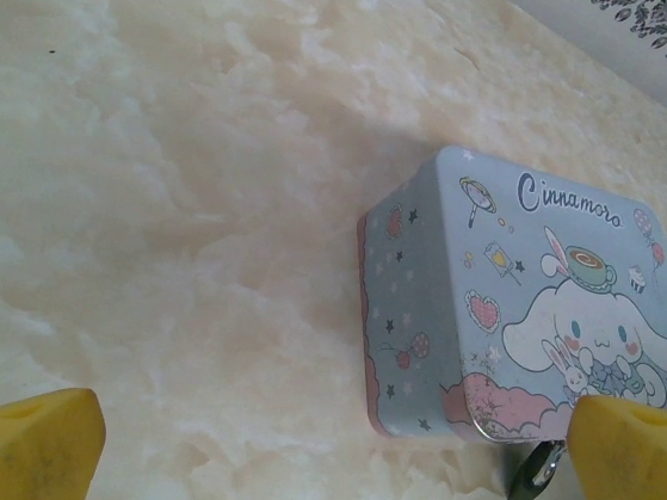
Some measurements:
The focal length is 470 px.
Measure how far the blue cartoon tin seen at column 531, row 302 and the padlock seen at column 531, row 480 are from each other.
Around 94 mm
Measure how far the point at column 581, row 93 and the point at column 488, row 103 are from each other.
Around 149 mm
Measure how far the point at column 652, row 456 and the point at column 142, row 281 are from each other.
Around 191 mm
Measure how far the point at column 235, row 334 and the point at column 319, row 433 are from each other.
Around 61 mm
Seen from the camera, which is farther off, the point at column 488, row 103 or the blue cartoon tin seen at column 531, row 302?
The point at column 488, row 103
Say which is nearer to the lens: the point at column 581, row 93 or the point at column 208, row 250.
The point at column 208, row 250
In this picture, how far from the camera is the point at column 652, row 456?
Around 72 mm
